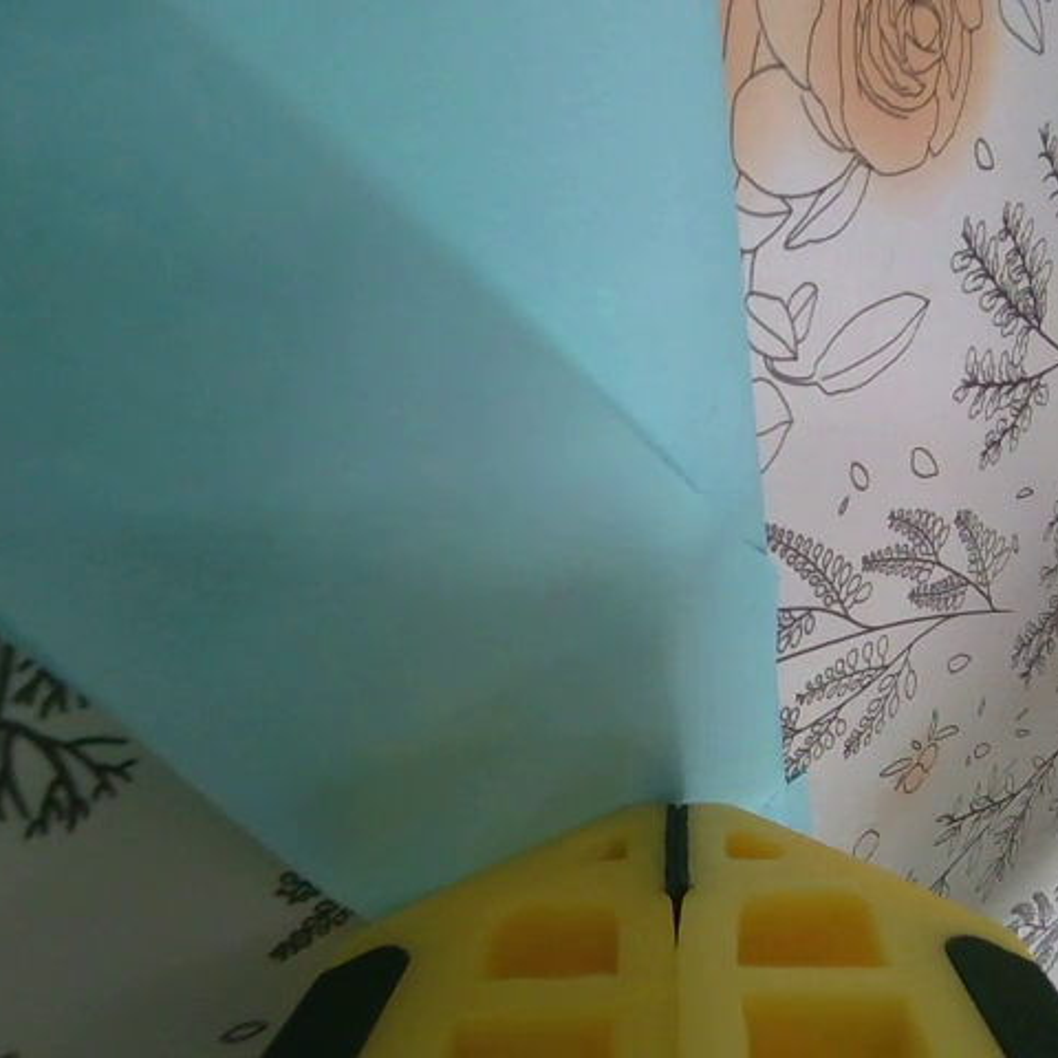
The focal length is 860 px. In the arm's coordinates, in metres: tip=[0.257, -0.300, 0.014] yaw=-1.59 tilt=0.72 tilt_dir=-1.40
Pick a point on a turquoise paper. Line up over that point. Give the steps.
Turquoise paper: pixel (344, 397)
Going straight down, the gripper lands at: (660, 834)
Error right in the image ≈ -0.028 m
Error up in the image ≈ 0.052 m
Image right, in the arm's axes = (cos(yaw), sin(yaw)) = (cos(-1.59), sin(-1.59)) = (-0.019, -1.000)
Image up, in the arm's axes = (-sin(yaw), cos(yaw)) = (1.000, -0.019)
Move = error right * image right + error up * image up = -0.028 * (-0.019, -1.000) + 0.052 * (1.000, -0.019) = (0.053, 0.027) m
New position = tip + move = (0.257, -0.300) + (0.053, 0.027) = (0.310, -0.273) m
Length of the move = sqrt(0.053^2 + 0.027^2) = 0.059 m
Lined up already (within 0.02 m)? 0.059 >= 0.02, so no
